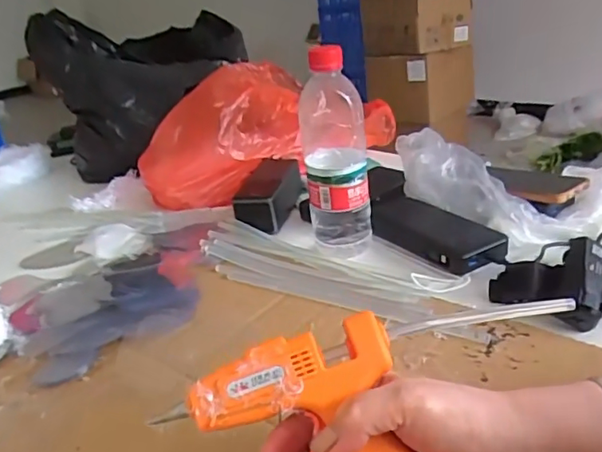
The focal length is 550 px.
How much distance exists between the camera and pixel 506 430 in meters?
0.283

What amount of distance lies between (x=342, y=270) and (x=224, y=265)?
0.134m

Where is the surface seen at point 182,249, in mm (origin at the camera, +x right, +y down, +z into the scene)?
(-135, 27, 644)

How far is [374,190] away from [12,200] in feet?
2.090

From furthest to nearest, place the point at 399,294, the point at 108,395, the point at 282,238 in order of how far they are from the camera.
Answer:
the point at 282,238 → the point at 399,294 → the point at 108,395

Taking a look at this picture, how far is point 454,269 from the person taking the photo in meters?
0.528

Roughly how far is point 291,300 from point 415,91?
2423 mm

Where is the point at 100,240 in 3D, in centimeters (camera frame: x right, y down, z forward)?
(-25.2, 1.8, 71.1)

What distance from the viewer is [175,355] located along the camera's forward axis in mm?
469

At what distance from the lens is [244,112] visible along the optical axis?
0.770 metres

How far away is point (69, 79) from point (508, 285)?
734 millimetres

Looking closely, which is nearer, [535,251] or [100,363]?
[100,363]

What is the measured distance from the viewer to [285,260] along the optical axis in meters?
0.590

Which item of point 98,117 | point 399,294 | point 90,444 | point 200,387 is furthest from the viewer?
point 98,117

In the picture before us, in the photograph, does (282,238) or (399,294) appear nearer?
(399,294)

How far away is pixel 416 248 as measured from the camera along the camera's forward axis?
22.55 inches

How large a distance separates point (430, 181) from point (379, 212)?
0.228 feet

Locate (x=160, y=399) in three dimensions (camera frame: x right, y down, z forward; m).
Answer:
(-0.106, 0.132, 0.426)

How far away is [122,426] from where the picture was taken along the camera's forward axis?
406mm

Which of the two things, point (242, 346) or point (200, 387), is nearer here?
point (200, 387)

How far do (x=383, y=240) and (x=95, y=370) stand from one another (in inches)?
12.48

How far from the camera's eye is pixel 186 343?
0.480 metres

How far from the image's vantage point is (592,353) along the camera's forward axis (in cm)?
41.1
